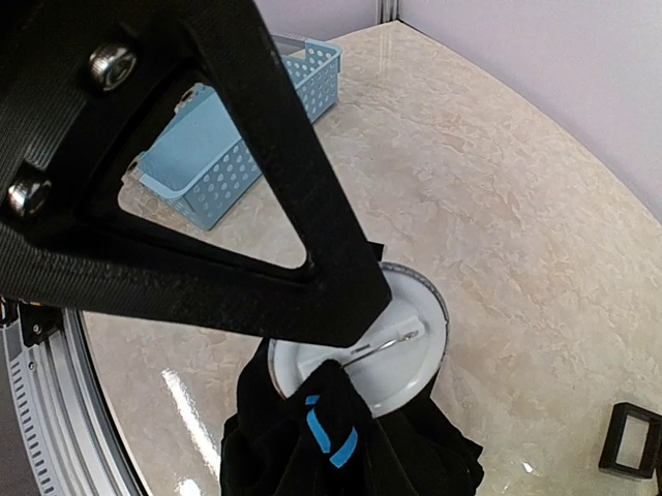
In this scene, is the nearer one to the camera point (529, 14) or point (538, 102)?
point (529, 14)

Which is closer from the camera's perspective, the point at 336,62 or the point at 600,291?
the point at 600,291

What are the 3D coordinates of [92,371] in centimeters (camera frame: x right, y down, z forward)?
(-26.3, 13.4, 30.6)

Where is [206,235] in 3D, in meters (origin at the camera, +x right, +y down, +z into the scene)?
(-0.143, -0.016, 0.380)

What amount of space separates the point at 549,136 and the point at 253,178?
0.426 meters

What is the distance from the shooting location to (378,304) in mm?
69

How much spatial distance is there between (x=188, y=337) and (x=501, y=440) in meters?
0.313

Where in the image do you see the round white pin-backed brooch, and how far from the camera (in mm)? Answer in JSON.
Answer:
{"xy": [403, 357], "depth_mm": 81}

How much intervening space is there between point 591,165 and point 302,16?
55.7cm

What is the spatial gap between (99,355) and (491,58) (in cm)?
72.2

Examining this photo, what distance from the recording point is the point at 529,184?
397 millimetres

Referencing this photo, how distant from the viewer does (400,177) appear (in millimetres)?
407

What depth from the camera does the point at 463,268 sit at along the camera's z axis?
0.346 metres

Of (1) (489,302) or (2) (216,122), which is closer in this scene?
(1) (489,302)

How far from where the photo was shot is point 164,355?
0.314 metres

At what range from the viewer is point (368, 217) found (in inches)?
15.02

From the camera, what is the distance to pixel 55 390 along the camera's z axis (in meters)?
0.290

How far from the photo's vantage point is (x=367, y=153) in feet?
1.403
